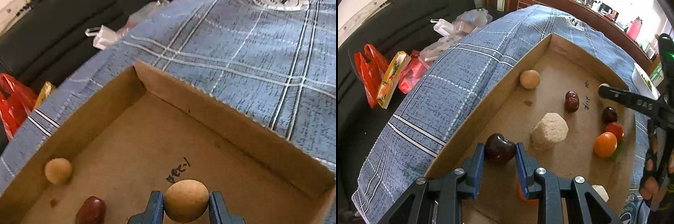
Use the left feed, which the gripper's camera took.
Exceeds 5 cm in width: the tan round fruit at column 186, row 200? No.
